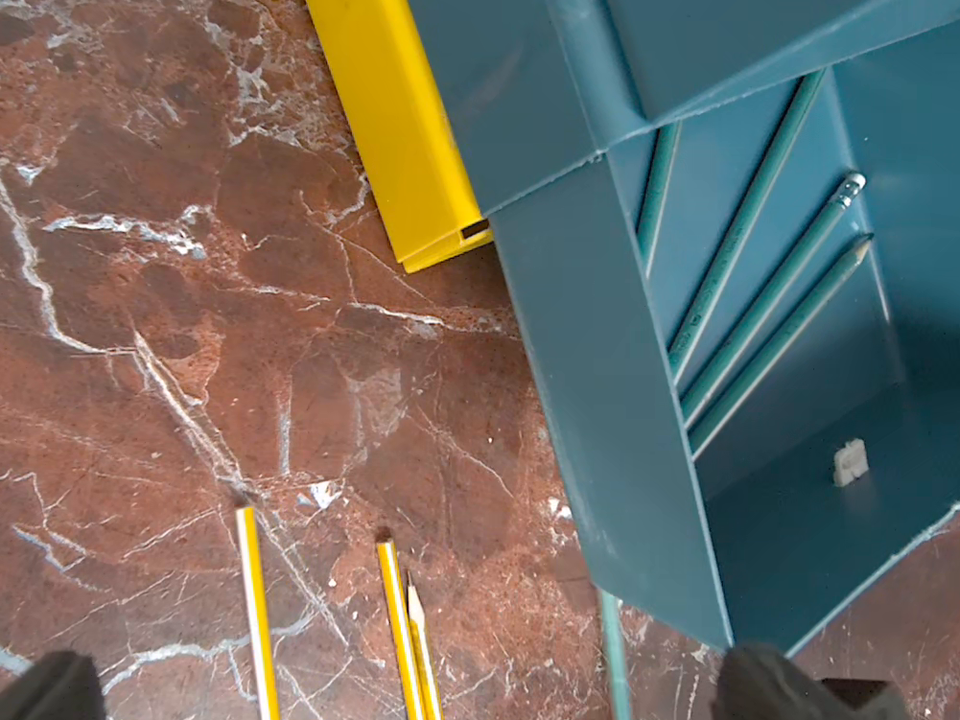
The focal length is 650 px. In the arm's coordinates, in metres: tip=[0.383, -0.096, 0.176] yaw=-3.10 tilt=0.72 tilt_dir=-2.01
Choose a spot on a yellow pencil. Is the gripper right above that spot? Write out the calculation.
Yellow pencil: at (247, 514)
Going straight down, the gripper lands at: (243, 525)
Gap right in the image: about 0.002 m
Gap up in the image: about 0.003 m
Image right, in the arm's axes = (cos(yaw), sin(yaw)) = (cos(-3.10), sin(-3.10)) = (-0.999, -0.042)
Image up, in the arm's axes = (-sin(yaw), cos(yaw)) = (0.042, -0.999)
Move = gap right * image right + gap up * image up = 0.002 * (-0.999, -0.042) + 0.003 * (0.042, -0.999) = (-0.002, -0.003) m
Target = tip + move = (0.383, -0.096) + (-0.002, -0.003) = (0.381, -0.099) m
Length of the move = sqrt((-0.002)^2 + (-0.003)^2) = 0.004 m
Lined up (within 0.02 m)? 0.004 < 0.02, so yes
